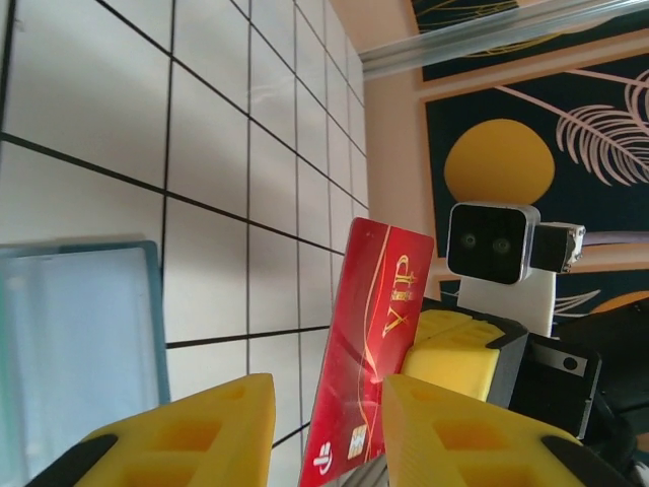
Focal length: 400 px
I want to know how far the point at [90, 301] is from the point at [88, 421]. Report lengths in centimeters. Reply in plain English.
The distance of the point at [90, 301] from the point at [88, 421] is about 5.7 cm.
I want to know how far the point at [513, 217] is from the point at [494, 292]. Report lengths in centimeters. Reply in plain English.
The distance of the point at [513, 217] from the point at [494, 292] is about 4.2 cm.
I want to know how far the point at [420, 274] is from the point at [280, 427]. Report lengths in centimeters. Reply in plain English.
The distance of the point at [420, 274] from the point at [280, 427] is about 28.6 cm.
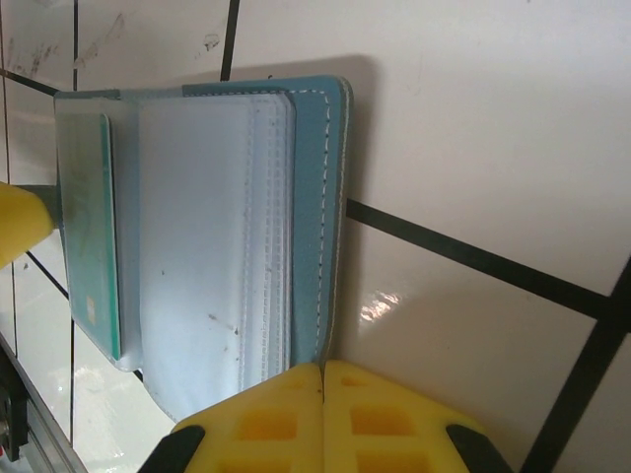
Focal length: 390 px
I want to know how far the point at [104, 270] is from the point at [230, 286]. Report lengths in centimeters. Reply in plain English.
The distance of the point at [104, 270] from the point at [230, 286] is about 6.5 cm.
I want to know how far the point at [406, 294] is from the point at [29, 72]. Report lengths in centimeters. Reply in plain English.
The distance of the point at [406, 294] from the point at [29, 72] is about 22.4 cm.
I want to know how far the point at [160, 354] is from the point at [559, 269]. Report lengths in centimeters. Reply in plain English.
The distance of the point at [160, 354] from the point at [559, 269] is about 11.1 cm.
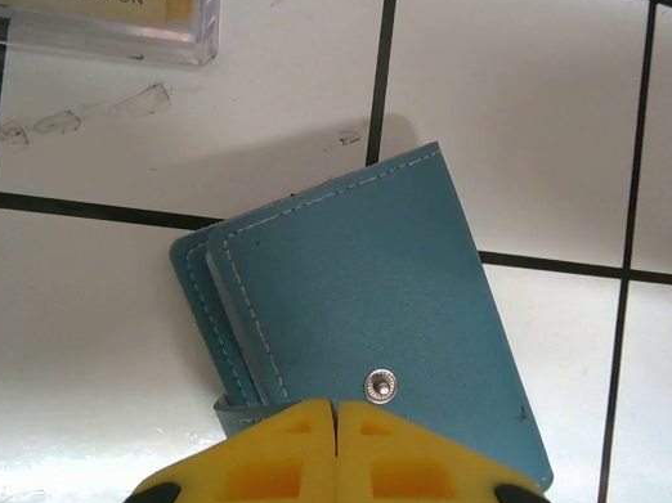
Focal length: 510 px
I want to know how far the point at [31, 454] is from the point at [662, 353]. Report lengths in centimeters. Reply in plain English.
The distance of the point at [31, 454] from the point at [662, 353] is about 20.4 cm.
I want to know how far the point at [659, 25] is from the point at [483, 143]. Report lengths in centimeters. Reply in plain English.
The distance of the point at [659, 25] from the point at [483, 143] is about 8.6 cm.
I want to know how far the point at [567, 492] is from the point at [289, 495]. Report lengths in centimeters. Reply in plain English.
The distance of the point at [567, 492] from the point at [289, 495] is about 14.1 cm.
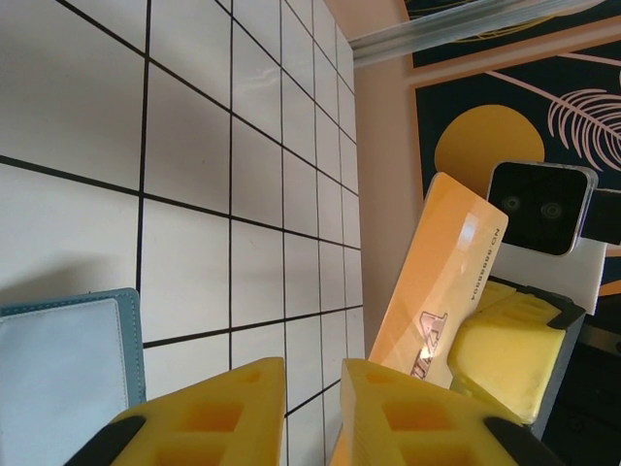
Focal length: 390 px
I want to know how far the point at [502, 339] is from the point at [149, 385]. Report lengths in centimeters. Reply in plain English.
The distance of the point at [502, 339] from the point at [149, 385] is about 22.0 cm.
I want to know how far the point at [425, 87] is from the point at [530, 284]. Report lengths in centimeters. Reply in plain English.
The distance of the point at [425, 87] from the point at [530, 284] is about 65.3 cm.
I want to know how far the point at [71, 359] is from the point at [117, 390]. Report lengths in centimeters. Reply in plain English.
The distance of the point at [71, 359] from the point at [117, 390] is about 3.6 cm.
